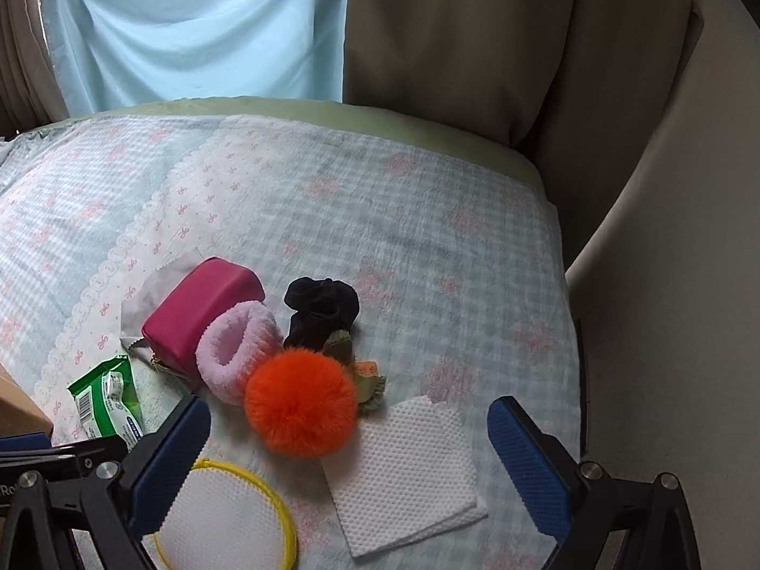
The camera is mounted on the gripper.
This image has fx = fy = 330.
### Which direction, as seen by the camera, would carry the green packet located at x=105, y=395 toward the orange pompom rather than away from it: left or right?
right

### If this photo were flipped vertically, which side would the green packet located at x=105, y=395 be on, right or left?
left

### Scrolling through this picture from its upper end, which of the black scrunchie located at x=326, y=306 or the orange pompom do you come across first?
the black scrunchie

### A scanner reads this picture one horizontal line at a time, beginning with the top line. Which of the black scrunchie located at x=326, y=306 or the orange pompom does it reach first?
the black scrunchie

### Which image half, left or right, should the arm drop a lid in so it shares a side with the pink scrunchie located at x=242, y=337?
left

